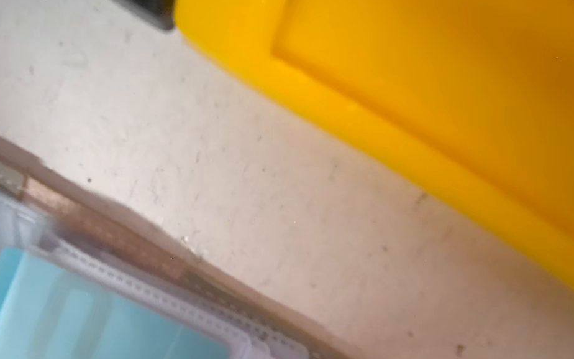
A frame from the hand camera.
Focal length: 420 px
Question: Can you measure the point at (233, 307) to the point at (249, 167)?
A: 1 cm
B: 2 cm
C: 5 cm
D: 3 cm
Answer: D

Question: Estimate the distance that separates the point at (335, 346) and the point at (48, 331).
A: 2 cm
B: 6 cm
C: 4 cm
Answer: B

Question: Do you think the point at (433, 85) or the point at (233, 307) is closer to the camera?
A: the point at (233, 307)
B: the point at (433, 85)
Answer: B

Question: What's the z-distance of the point at (335, 346) from the camera?
A: 10 cm
B: 16 cm
Answer: A

Question: Check which of the point at (477, 158) and the point at (249, 167) is farther from the camera.
A: the point at (477, 158)
B: the point at (249, 167)
Answer: B

